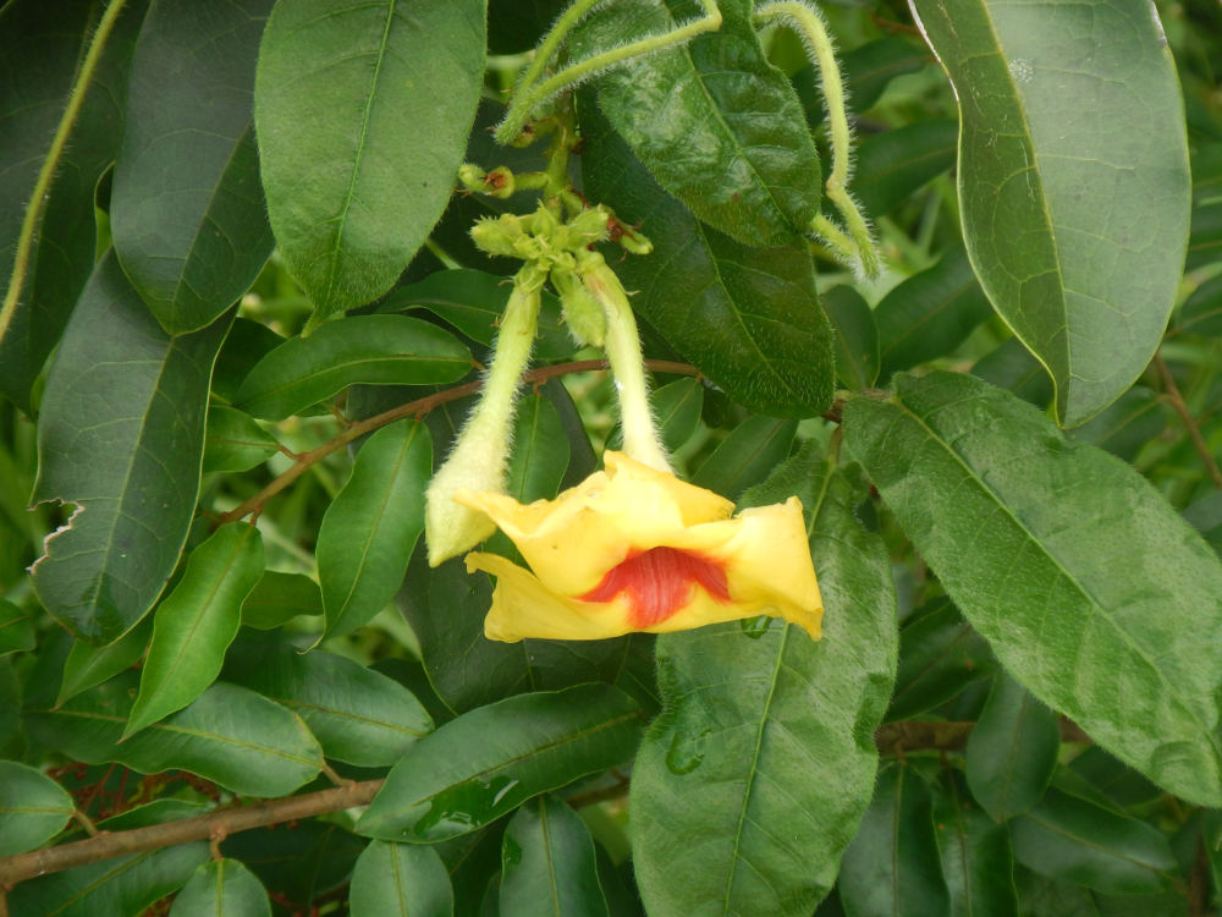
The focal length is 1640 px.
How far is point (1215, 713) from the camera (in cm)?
20.7
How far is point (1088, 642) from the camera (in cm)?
21.1
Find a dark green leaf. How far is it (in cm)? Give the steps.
Location: (119, 455)
Edges: (100, 642), (111, 253)
Size in pixels = √((111 − 100)² + (642 − 253)²) = 389 px
Real size ≈ 5.5 cm
Distance = focal length × real size / size in pixels = 1640 × 5.5 / 389 = 23.2 cm
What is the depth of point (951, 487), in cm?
22.5
